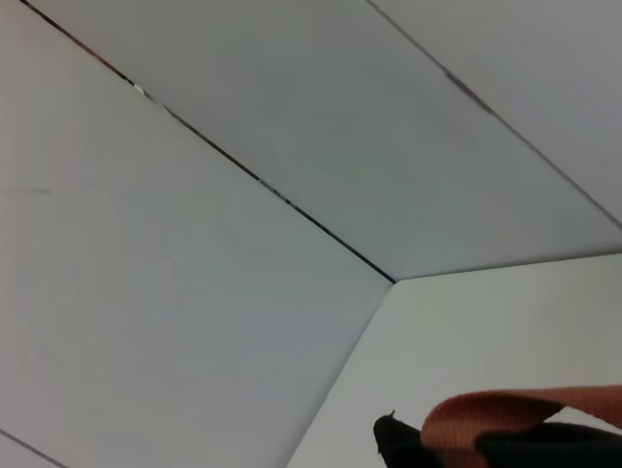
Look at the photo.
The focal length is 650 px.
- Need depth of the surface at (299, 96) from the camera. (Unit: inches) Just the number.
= 23.8
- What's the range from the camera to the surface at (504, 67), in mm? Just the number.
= 428
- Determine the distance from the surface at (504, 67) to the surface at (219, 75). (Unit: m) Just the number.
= 0.319
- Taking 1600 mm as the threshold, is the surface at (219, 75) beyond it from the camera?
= No
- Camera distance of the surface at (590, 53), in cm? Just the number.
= 37.9
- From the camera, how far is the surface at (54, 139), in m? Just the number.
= 0.759
